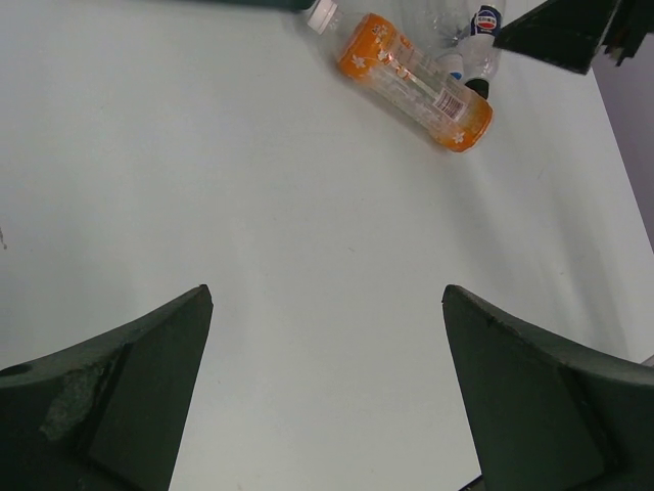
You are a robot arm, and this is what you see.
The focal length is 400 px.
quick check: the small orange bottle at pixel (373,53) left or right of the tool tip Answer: right
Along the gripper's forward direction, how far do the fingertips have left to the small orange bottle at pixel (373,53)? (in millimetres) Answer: 306
